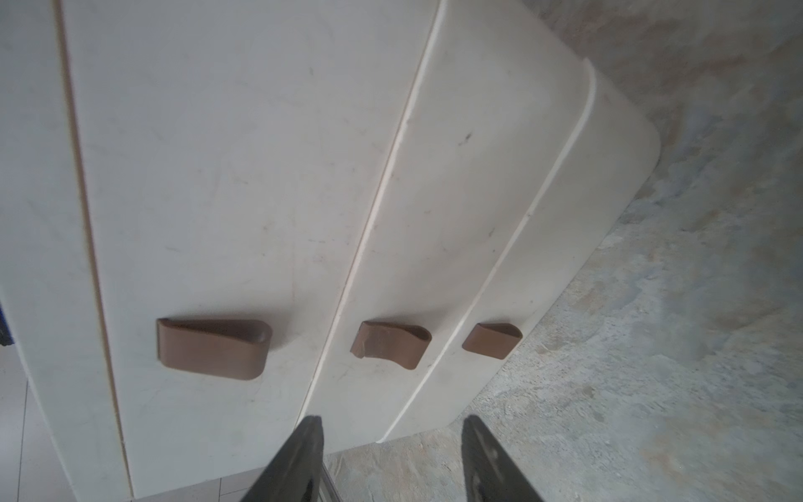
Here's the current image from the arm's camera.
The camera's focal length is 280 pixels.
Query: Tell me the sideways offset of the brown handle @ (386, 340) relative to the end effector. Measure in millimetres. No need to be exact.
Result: Left by 3 millimeters.
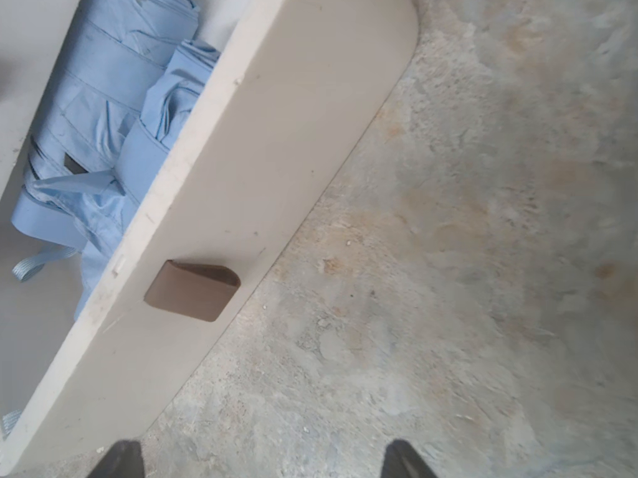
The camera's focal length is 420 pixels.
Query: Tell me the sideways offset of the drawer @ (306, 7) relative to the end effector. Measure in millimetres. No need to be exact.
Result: Right by 13 millimeters.
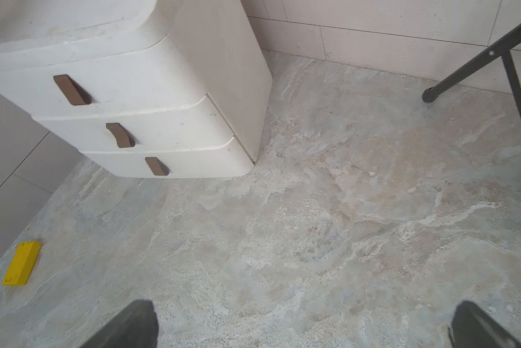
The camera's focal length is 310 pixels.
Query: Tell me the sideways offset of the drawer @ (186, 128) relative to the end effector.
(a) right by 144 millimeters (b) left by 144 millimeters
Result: (b) left by 144 millimeters
